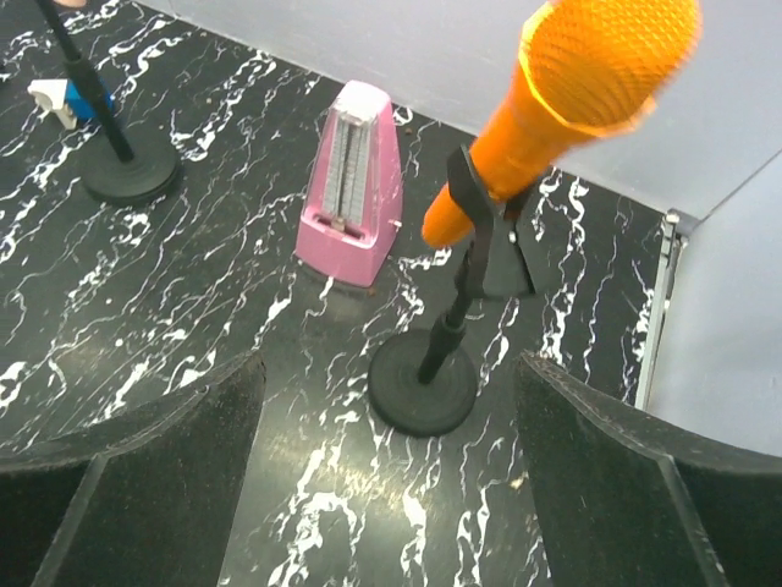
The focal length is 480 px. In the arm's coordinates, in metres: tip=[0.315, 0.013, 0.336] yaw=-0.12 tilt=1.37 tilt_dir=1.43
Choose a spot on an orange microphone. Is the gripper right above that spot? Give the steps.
Orange microphone: pixel (595, 58)
Going straight down, the gripper lands at: (346, 494)
Gap right in the picture ≈ 0.055 m
Gap up in the picture ≈ 0.076 m
Picture right, in the arm's axes = (cos(yaw), sin(yaw)) = (cos(-0.12), sin(-0.12)) = (0.993, -0.120)
Picture up, in the arm's axes = (-sin(yaw), cos(yaw)) = (0.120, 0.993)
Move = gap right · picture right + gap up · picture up = 0.055 · (0.993, -0.120) + 0.076 · (0.120, 0.993) = (0.064, 0.069) m
Target = tip + move = (0.315, 0.013) + (0.064, 0.069) = (0.379, 0.082) m
Distance to move = √(0.064² + 0.069²) = 0.094 m
Lined up (within 0.02 m)? 0.094 ≥ 0.02, so no
